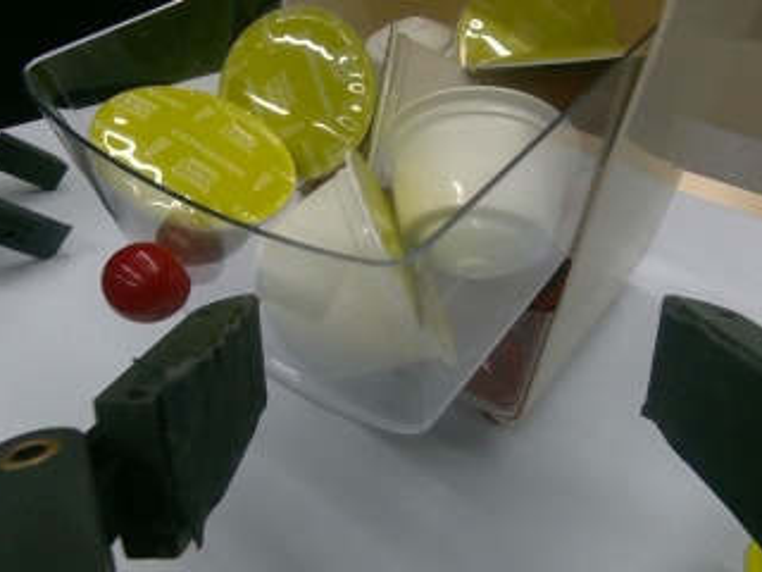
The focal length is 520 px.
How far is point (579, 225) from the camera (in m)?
0.146
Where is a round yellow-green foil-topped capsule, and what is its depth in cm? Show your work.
Pixel: (298, 72)
Edges: (268, 120), (358, 35)
Size in the image = √((358 − 268)² + (120 − 35)²) = 124 px
Actual size ≈ 3.8 cm
Depth = focal length × actual size ÷ size in the image = 520 × 3.8 ÷ 124 = 15.9 cm
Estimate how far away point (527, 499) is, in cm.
20.2
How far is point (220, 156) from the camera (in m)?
0.141
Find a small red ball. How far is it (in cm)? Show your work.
Pixel: (144, 277)
Edges: (146, 244), (146, 320)
Size in the image = 320 − 244 = 76 px
Actual size ≈ 1.6 cm
Depth = focal length × actual size ÷ size in the image = 520 × 1.6 ÷ 76 = 10.9 cm
